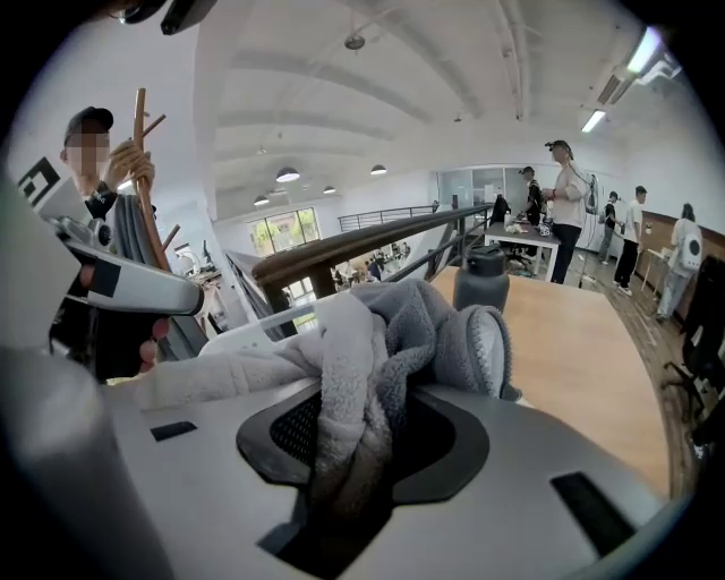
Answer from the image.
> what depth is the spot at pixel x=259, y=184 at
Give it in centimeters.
462.9
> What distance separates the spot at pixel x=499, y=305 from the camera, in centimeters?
33.4
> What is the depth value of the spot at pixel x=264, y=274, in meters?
0.357
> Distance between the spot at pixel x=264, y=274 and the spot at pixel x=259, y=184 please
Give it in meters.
6.486
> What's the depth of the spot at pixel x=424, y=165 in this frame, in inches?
177.3
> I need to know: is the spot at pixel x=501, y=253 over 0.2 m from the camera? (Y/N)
Y
